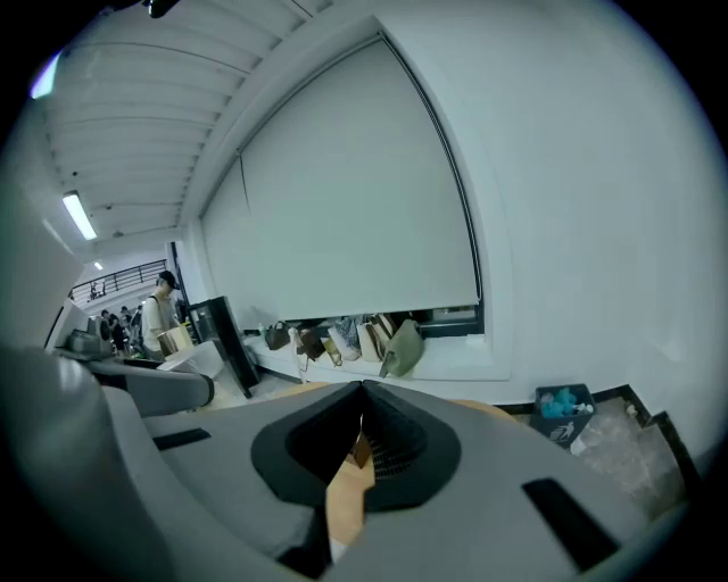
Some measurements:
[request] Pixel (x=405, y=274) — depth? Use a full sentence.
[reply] Looking through the camera, pixel (x=405, y=274) is about 96.5 cm away.
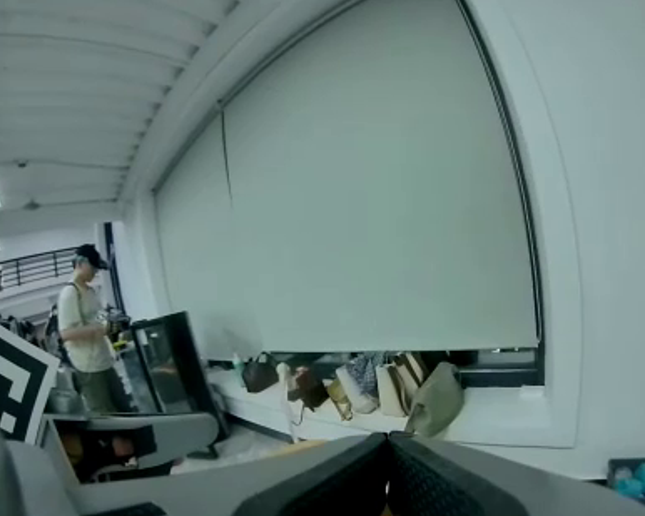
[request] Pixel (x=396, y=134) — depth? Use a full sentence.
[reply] Looking through the camera, pixel (x=396, y=134) is about 107.3 cm away.
